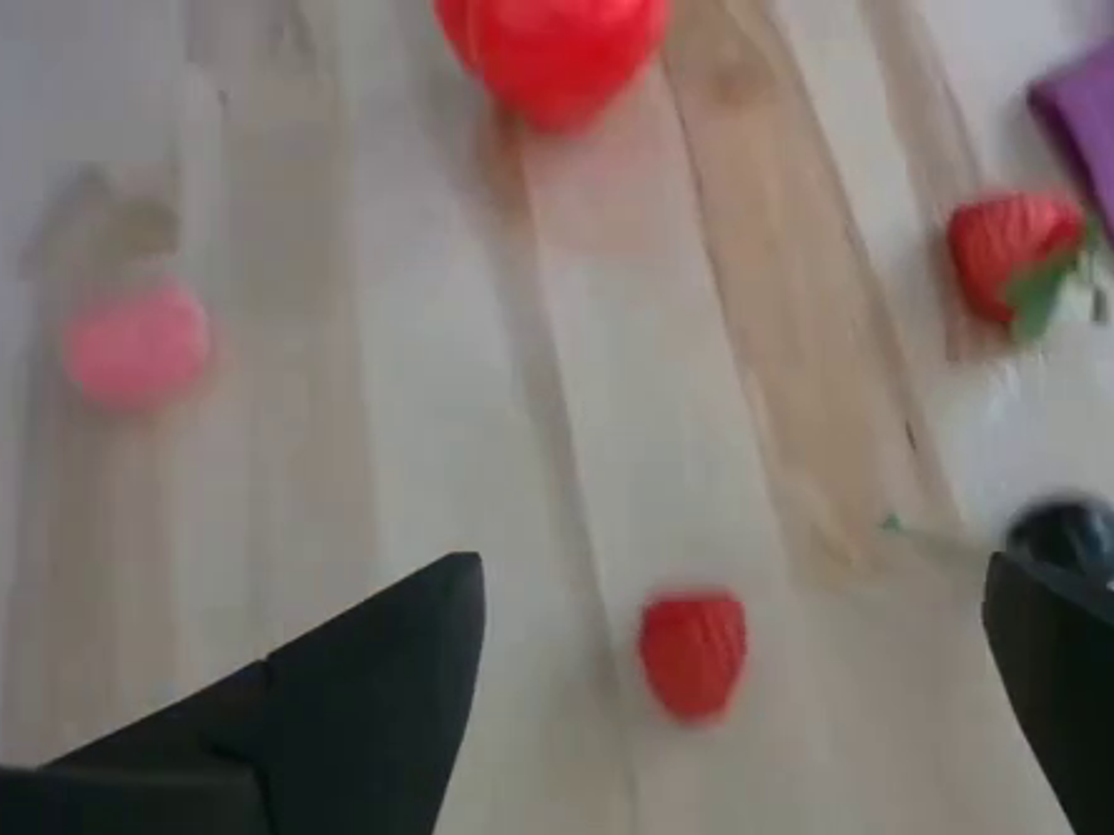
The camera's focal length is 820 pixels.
A grasp on the small red berry seen at (696,655) requires a jaw opening of about 2.2 cm.
For the small red berry seen at (696,655) versus the strawberry seen at (1014,252), closer to the camera is the small red berry.
